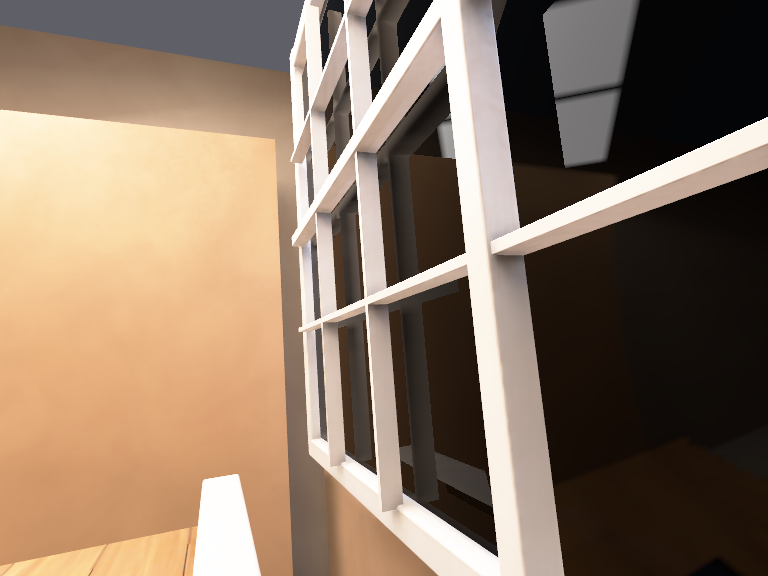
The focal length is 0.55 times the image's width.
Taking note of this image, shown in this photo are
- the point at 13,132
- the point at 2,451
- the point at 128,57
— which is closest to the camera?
the point at 2,451

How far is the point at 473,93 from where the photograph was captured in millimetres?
396

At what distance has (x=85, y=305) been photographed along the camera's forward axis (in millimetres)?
1466

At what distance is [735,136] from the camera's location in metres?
0.199

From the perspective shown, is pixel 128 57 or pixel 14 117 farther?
pixel 128 57

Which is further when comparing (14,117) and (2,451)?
(14,117)

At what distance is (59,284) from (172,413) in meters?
0.575

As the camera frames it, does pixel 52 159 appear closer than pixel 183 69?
Yes

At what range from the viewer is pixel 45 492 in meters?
1.345

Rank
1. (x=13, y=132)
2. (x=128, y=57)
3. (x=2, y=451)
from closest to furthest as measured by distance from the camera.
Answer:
(x=2, y=451), (x=13, y=132), (x=128, y=57)

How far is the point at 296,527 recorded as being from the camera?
6.182 ft

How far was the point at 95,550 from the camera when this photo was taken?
77.4cm

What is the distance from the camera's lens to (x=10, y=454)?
133.0cm

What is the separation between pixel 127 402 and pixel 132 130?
39.09 inches

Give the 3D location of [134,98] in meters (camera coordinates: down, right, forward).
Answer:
(-0.853, -1.123, 1.937)

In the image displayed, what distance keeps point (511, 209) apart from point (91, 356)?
1555mm

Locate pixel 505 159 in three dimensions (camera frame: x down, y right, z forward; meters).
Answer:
(-0.118, 0.112, 0.397)

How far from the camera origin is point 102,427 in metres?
1.426

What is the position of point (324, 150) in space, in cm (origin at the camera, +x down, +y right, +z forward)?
(-33.0, -14.3, 103.4)

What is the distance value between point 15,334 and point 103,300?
0.261m

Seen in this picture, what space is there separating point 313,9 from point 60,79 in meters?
1.435

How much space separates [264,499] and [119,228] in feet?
3.637

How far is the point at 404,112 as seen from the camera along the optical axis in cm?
61.1
